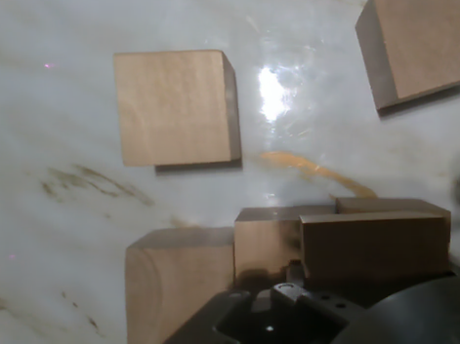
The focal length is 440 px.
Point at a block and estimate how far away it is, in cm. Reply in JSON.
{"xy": [176, 85], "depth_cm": 23.6}
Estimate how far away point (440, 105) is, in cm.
29.8
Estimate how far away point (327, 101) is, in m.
0.30
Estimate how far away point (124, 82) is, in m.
0.23
